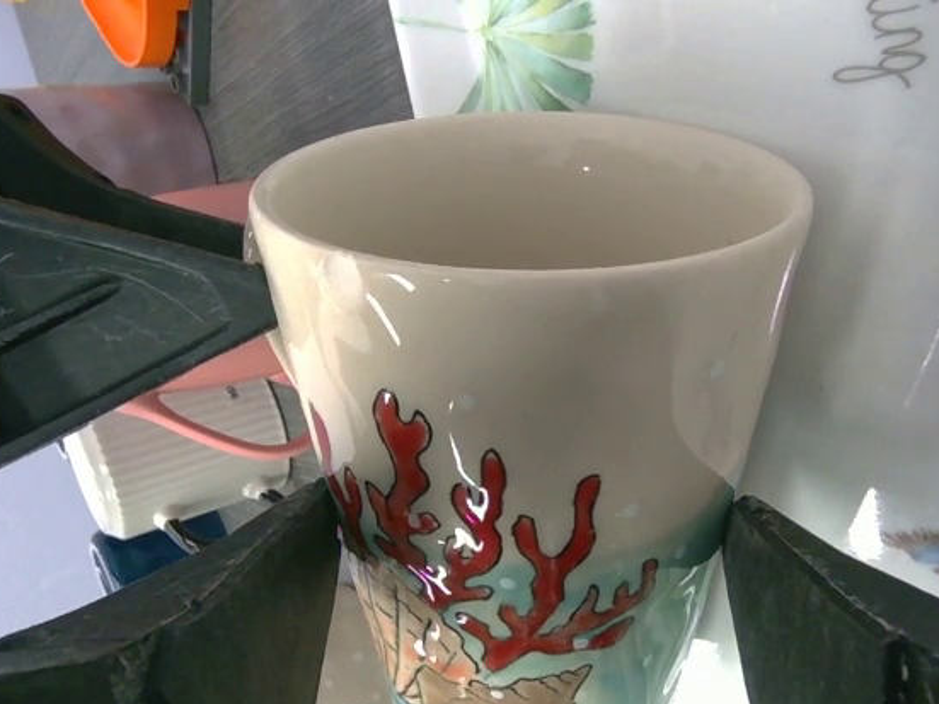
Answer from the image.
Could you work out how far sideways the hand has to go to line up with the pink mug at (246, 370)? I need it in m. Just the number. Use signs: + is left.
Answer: +0.118
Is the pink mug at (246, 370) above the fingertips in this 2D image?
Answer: yes
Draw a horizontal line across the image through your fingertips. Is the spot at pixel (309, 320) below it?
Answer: no
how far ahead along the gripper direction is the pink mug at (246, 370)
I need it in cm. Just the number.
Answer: 12.1
